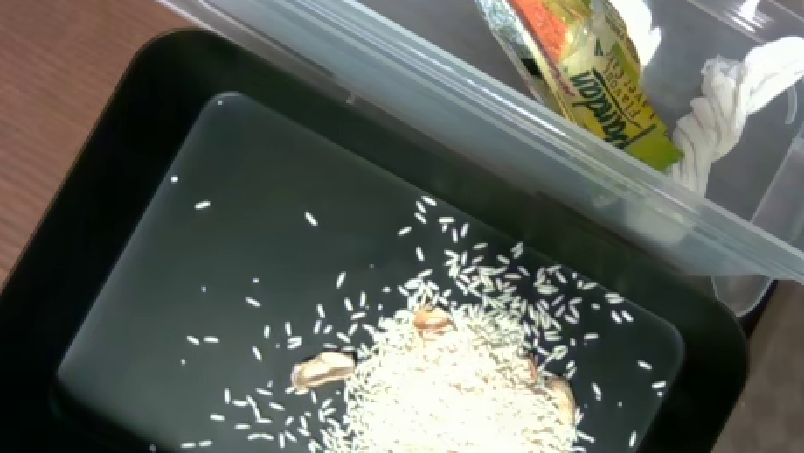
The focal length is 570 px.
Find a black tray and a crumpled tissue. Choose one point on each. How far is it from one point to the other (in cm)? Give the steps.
Black tray: pixel (67, 278), depth ≈ 24.0 cm
Crumpled tissue: pixel (738, 86), depth ≈ 23.8 cm
Gap in the image plane ≈ 29.7 cm
Depth gap = 24.0 − 23.8 = 0.2 cm
Distance = √(gap in the image plane² + depth gap²) = √(29.7² + 0.2²) = 29.7 cm
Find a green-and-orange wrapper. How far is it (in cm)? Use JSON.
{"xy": [581, 69], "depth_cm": 23.9}
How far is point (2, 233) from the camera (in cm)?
25.9
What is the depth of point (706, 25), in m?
0.264
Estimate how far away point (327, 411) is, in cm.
25.4
